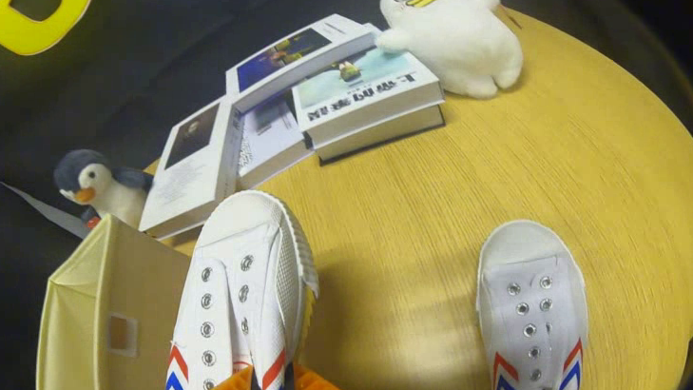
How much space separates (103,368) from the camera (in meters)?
0.131

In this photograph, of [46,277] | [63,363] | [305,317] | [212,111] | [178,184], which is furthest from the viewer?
[46,277]

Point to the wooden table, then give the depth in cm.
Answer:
(510,168), 29.0 cm

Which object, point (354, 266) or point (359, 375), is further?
point (354, 266)

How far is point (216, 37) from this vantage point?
584 millimetres

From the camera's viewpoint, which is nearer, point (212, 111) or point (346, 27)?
point (346, 27)

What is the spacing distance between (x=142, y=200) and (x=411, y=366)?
503 millimetres

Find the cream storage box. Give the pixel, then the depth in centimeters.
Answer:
(102,340), 14.7 centimeters

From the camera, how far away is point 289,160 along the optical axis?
42.3 centimetres

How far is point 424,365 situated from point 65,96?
95.3cm

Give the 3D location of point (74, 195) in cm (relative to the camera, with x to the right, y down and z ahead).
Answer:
(-43.2, -2.2, 36.8)

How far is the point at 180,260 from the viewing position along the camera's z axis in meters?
0.293

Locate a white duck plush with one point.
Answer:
(453, 35)

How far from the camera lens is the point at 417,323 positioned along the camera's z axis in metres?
0.236

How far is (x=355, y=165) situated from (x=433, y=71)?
173mm

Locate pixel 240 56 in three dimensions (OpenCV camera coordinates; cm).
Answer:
(-22.0, -38.3, 63.8)

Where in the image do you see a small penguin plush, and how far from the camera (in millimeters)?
(102,187), 399 millimeters

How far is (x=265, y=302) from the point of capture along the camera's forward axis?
0.410 feet

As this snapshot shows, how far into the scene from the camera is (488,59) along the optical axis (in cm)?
30.7

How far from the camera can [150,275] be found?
23.8 cm

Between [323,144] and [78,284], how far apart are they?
38.6 centimetres
